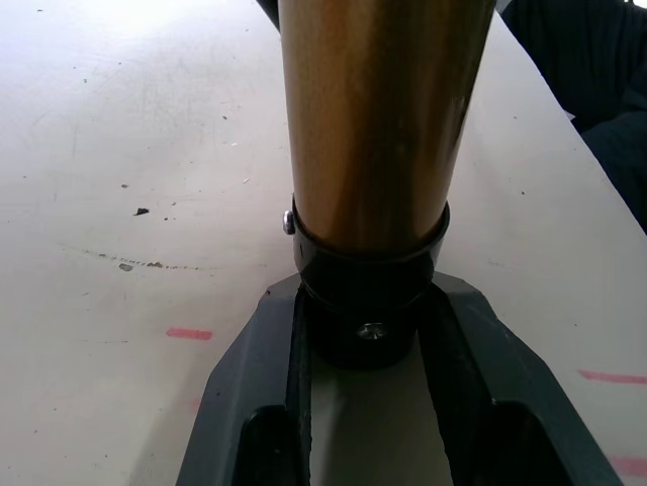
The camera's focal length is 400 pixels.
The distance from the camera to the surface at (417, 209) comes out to 0.062 metres.
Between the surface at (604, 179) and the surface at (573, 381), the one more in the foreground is the surface at (573, 381).
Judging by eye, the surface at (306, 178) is 0.063 metres from the camera.
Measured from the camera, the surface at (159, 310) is 0.102 metres away.
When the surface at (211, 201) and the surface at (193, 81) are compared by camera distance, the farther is the surface at (193, 81).
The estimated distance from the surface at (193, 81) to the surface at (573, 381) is 0.181 metres.
